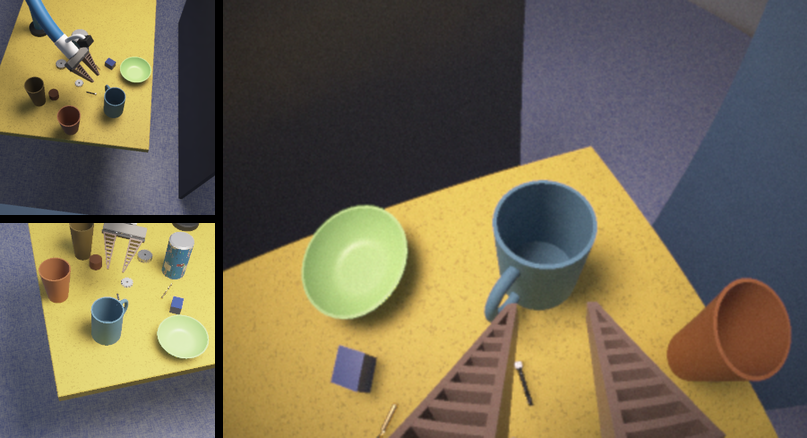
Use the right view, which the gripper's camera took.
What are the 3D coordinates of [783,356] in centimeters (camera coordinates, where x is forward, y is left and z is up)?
(14.0, -18.9, -10.3)

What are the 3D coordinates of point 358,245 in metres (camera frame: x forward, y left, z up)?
(0.309, 0.176, -0.031)

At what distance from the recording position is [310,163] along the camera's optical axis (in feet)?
1.738

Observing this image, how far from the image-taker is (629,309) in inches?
10.67

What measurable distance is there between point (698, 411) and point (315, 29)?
1.901 ft

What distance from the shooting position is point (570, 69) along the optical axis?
1768 mm

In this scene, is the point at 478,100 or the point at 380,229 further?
the point at 478,100

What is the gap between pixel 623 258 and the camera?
0.302 m

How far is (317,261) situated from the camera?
0.918ft

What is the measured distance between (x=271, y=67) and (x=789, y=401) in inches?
48.99

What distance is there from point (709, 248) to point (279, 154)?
0.961m

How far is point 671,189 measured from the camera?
121.1 centimetres

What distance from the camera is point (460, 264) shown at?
0.991ft

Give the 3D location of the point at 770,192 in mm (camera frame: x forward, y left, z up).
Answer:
(402, -455, 45)

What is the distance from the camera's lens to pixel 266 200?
53.6cm

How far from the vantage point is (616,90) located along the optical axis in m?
1.647

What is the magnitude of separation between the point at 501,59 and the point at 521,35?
2.50 inches

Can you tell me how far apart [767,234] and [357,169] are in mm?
853

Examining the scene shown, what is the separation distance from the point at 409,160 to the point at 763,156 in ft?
2.355
